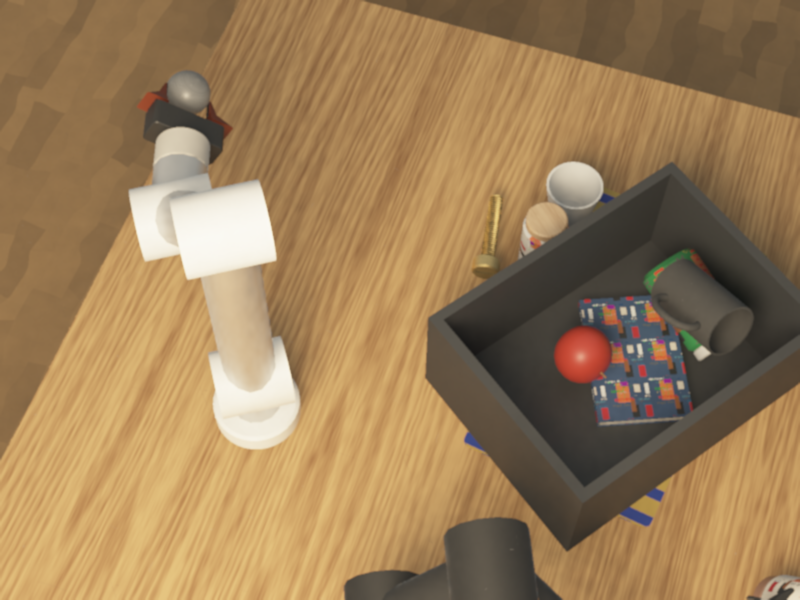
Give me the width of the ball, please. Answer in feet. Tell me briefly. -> 0.2 ft wide.
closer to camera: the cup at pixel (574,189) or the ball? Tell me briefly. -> Looks like the ball.
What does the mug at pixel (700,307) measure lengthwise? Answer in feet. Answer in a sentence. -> It's about 0.4 ft long.
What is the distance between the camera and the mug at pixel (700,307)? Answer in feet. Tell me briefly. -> 5.7 ft from the camera.
